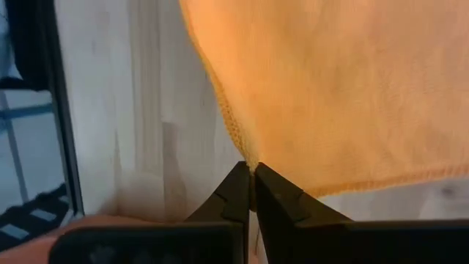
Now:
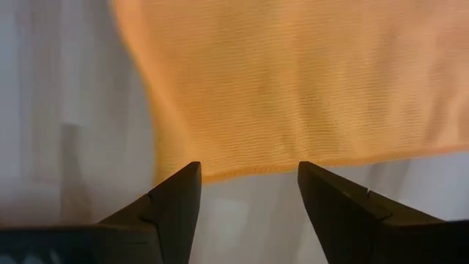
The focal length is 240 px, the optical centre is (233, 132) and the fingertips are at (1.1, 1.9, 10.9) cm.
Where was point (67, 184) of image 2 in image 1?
[167, 175]
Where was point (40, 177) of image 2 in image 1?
[148, 169]
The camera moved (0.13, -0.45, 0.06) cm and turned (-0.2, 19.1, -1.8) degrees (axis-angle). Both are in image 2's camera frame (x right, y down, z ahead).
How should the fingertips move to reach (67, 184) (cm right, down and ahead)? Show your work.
In image 1: (167, 175)
Lens distortion: small
Corrected for the turn = (167, 175) rotated by (0.2, -19.1, 1.8) degrees = (67, 178)
Shift in y = 178 - 184 = -6 px, too small to triangulate
Depth by eye ≈ 16.8 cm
Right of the camera ≈ -11.8 cm
Down from the camera ≈ 3.7 cm
Offset = (right, down, depth) - fingertips = (-11.8, 3.7, 16.8) - (1.1, 1.9, 10.9) = (-12.9, 1.8, 5.9) cm
If I closed now, would that point be between the fingertips? no
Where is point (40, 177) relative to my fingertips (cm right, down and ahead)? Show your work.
In image 1: (148, 169)
Lens distortion: small
Corrected for the turn = (148, 169) rotated by (0.2, -19.1, 1.8) degrees = (40, 171)
Shift in y = 171 - 177 = -6 px, too small to triangulate
Depth by eye ≈ 16.6 cm
Right of the camera ≈ -13.5 cm
Down from the camera ≈ 3.1 cm
Offset = (right, down, depth) - fingertips = (-13.5, 3.1, 16.6) - (1.1, 1.9, 10.9) = (-14.6, 1.2, 5.7) cm
If I closed now, would that point be between the fingertips? no
